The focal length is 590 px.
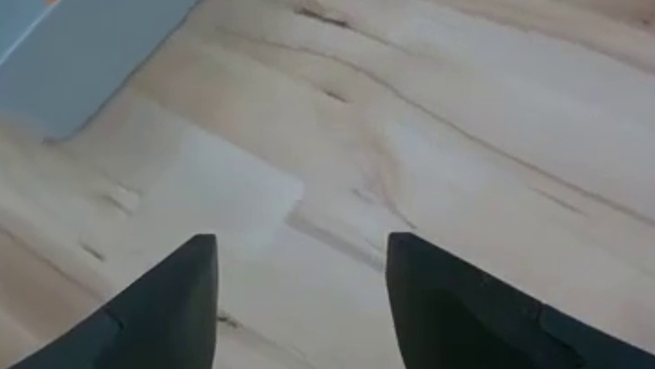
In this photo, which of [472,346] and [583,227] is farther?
[583,227]

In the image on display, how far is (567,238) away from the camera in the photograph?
0.844 ft

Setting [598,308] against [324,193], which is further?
[324,193]

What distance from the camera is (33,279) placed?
28.4 cm

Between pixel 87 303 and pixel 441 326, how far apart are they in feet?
0.773

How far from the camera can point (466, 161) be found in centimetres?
27.1

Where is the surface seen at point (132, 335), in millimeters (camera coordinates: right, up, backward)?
(-22, -17, -66)

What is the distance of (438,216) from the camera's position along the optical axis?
26.6 cm

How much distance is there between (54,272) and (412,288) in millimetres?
242

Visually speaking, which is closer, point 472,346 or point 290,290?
point 472,346

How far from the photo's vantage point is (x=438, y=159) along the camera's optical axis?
10.73 inches

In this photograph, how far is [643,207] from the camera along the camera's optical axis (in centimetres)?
25.7

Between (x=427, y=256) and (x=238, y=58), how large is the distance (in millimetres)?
224

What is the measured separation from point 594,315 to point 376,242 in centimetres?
8.9

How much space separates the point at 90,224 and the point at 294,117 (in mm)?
117

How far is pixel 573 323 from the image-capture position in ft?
0.248

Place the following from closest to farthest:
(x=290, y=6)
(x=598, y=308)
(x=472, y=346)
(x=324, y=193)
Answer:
(x=472, y=346) < (x=598, y=308) < (x=324, y=193) < (x=290, y=6)

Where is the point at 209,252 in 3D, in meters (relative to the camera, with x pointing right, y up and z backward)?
(-0.020, -0.011, -0.096)

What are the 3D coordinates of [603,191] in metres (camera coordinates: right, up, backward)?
(0.113, -0.002, -0.260)

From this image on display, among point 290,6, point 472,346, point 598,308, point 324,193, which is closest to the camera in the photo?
point 472,346

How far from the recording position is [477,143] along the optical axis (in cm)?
27.2

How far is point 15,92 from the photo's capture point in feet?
0.788

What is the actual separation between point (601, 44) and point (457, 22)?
0.205 ft
